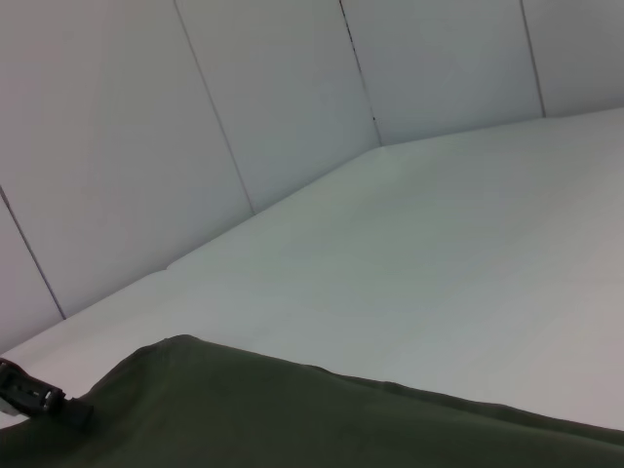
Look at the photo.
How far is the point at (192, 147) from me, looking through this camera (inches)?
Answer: approx. 40.5 inches
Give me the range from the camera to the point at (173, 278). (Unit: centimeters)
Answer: approx. 89.2 centimeters
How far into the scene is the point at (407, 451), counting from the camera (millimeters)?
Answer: approx. 353 millimeters
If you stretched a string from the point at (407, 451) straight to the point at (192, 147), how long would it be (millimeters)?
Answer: approx. 781 millimeters
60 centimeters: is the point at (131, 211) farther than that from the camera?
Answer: yes
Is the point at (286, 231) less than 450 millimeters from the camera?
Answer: no
